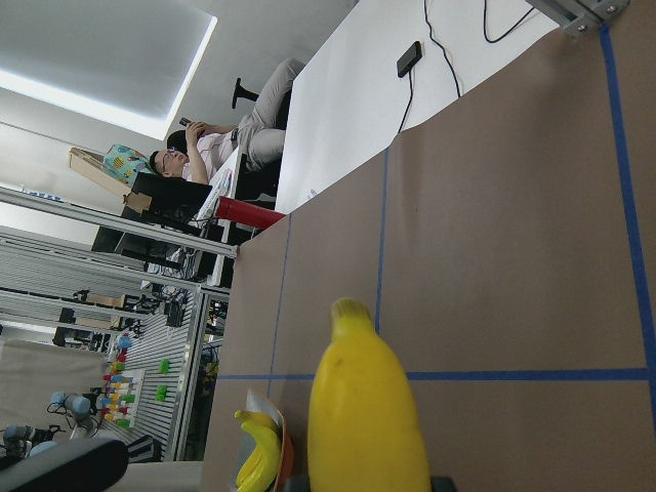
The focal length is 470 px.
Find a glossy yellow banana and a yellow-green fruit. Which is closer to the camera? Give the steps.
Glossy yellow banana: at (268, 440), depth ≈ 82.8 cm
Yellow-green fruit: at (365, 441), depth ≈ 13.2 cm
Compare the depths: 13.2 < 82.8
Closer to the camera: yellow-green fruit
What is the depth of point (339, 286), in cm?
88.7
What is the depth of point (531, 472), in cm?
46.6
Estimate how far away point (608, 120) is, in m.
0.481
